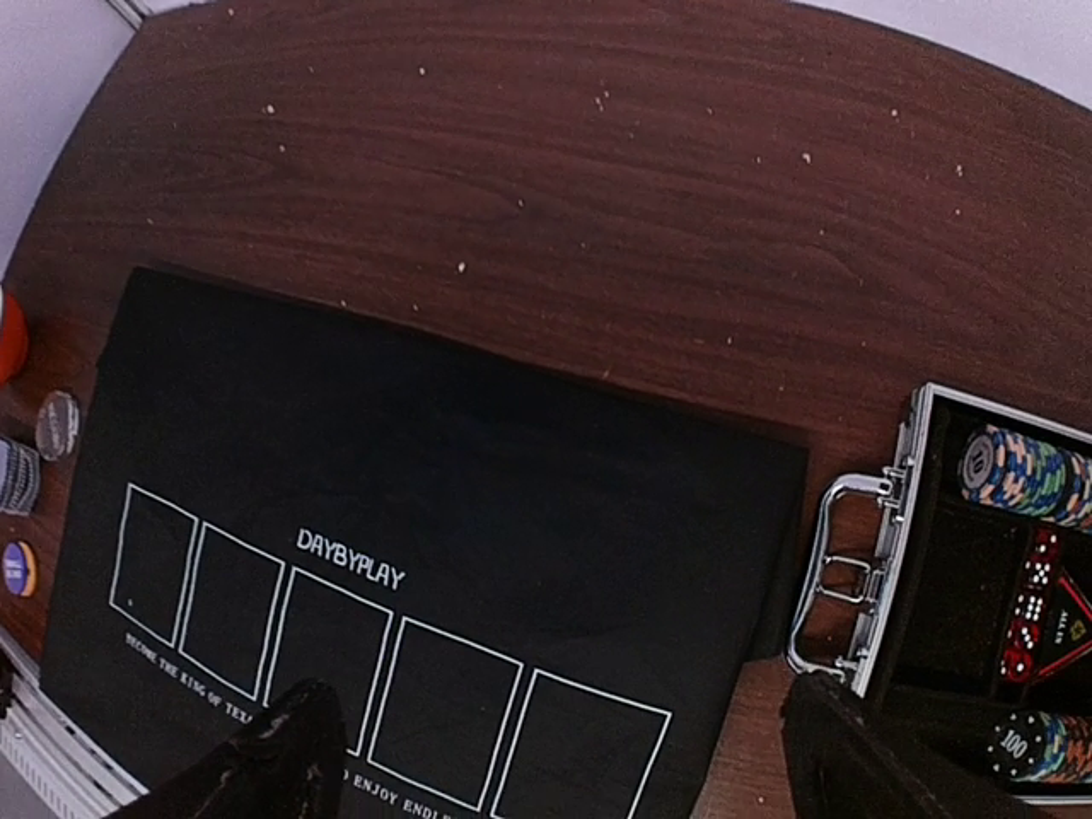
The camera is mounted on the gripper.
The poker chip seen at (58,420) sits 374mm from the camera.
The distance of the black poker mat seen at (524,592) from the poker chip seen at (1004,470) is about 249mm.
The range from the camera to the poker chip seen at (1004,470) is 221mm.
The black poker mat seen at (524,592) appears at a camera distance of 283mm.
